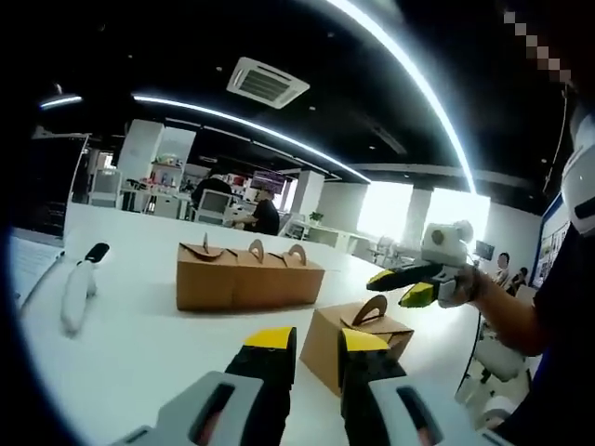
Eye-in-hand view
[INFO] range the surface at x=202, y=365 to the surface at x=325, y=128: 3.82 meters.
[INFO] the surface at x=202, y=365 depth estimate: 0.16 meters.
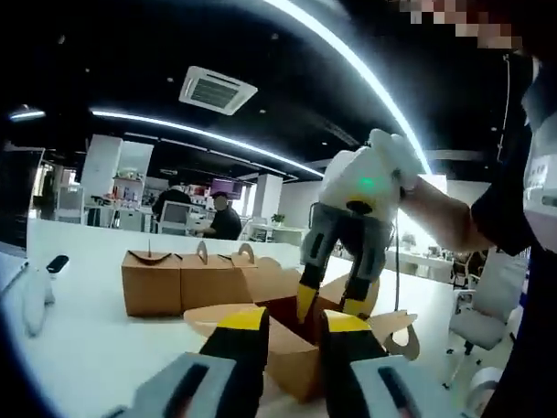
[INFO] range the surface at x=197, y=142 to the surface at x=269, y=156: 1.89 meters.
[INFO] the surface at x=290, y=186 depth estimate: 5.47 meters.
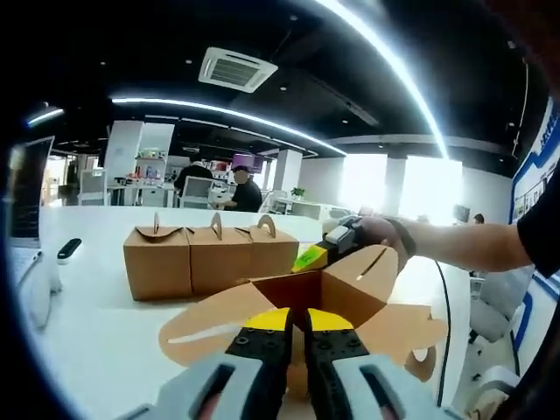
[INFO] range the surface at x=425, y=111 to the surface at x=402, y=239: 2.63 meters.
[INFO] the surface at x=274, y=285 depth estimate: 0.17 meters.
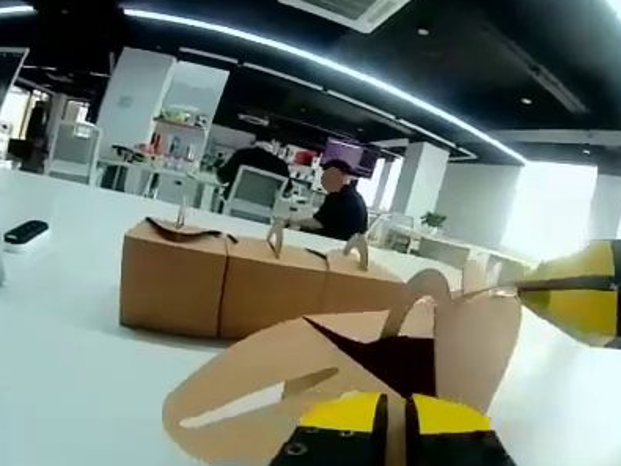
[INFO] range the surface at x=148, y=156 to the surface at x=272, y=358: 3.45 meters.
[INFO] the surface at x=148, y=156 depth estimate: 3.04 meters.
